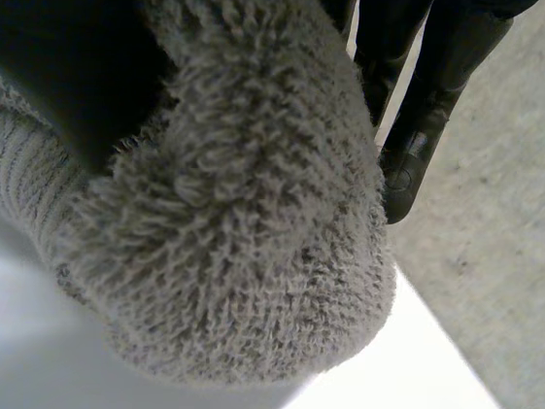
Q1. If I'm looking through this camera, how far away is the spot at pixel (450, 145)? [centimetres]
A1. 55.3cm.

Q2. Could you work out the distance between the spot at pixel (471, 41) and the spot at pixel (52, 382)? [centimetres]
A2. 16.9cm.

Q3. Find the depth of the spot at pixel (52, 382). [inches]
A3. 5.0in.

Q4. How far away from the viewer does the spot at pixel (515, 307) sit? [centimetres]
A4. 49.2cm.

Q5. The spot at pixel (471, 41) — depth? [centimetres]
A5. 10.6cm.

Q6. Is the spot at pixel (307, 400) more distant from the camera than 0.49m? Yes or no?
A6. No.

